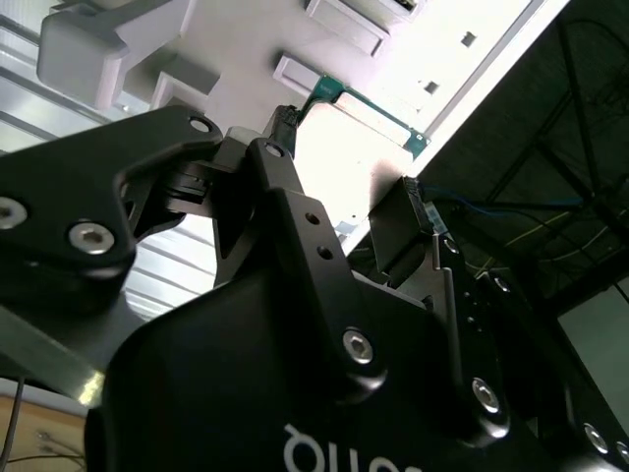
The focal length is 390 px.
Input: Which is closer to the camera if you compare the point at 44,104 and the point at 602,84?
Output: The point at 44,104.
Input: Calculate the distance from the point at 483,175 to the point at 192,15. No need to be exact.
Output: 118 centimeters.
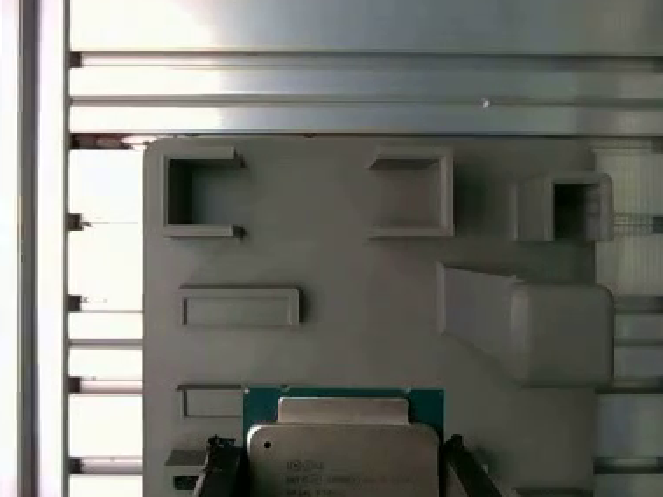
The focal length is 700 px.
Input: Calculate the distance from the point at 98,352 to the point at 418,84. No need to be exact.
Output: 20 centimeters.
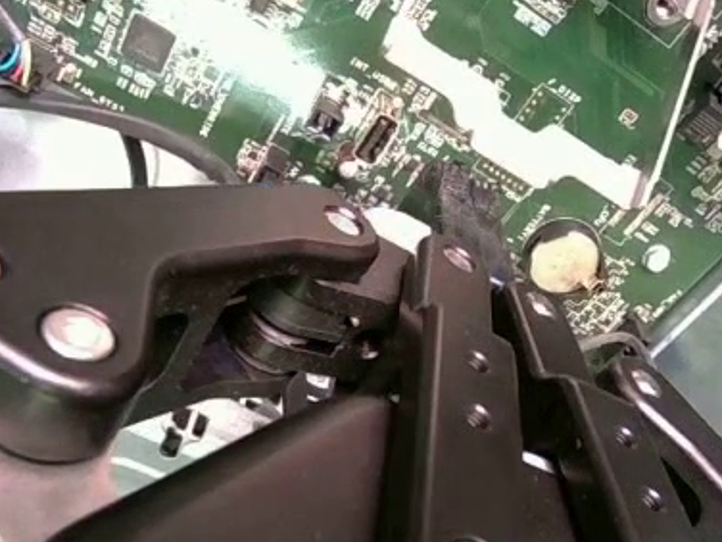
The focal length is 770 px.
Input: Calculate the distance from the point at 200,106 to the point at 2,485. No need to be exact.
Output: 15 centimeters.
